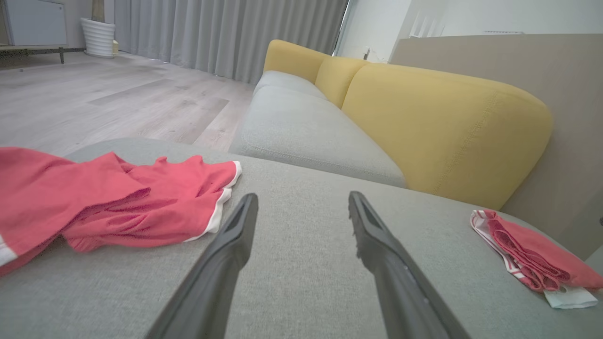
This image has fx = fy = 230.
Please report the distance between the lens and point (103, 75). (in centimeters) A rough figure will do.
Roughly 191 cm.

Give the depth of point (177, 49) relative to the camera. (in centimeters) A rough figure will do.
Roughly 322 cm.

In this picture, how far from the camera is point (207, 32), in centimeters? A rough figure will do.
Roughly 315 cm.

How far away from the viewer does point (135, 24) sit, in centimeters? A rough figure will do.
Roughly 300 cm.

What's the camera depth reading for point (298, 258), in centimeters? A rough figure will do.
Roughly 26 cm.

